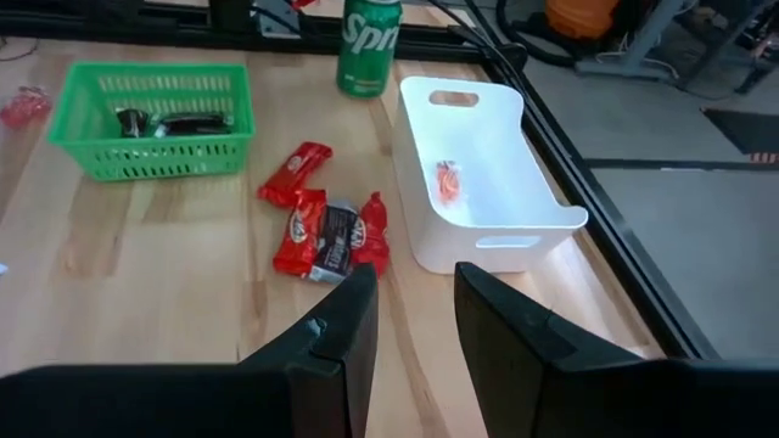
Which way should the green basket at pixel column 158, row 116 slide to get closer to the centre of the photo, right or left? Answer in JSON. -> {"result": "right"}
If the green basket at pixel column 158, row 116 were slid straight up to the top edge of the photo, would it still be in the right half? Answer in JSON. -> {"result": "no"}
